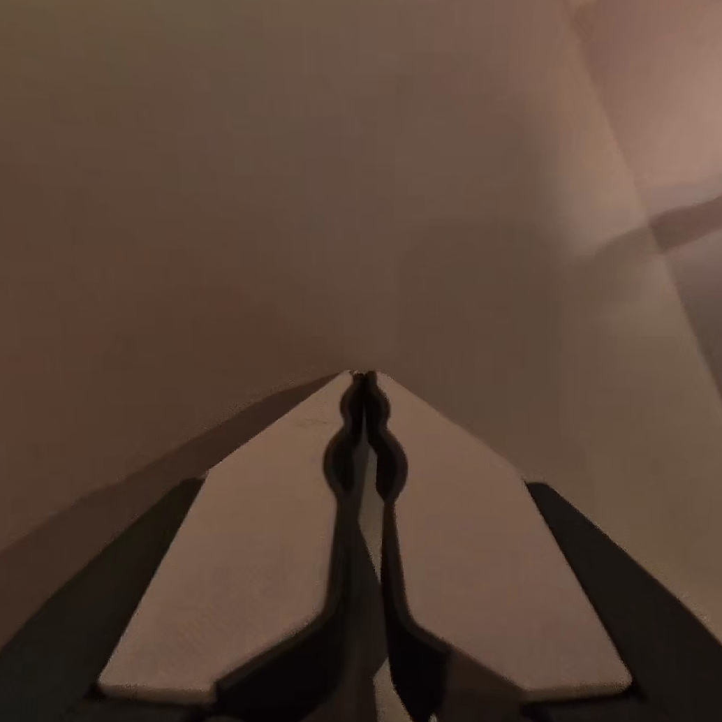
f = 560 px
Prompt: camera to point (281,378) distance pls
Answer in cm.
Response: about 15.4 centimeters

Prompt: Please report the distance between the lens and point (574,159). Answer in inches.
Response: about 8.2 inches

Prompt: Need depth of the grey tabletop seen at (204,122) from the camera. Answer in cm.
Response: about 17.6 centimeters

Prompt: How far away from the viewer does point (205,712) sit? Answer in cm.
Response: about 5.8 centimeters

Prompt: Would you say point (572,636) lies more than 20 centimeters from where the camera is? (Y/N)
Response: N

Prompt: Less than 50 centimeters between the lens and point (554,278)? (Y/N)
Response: Y

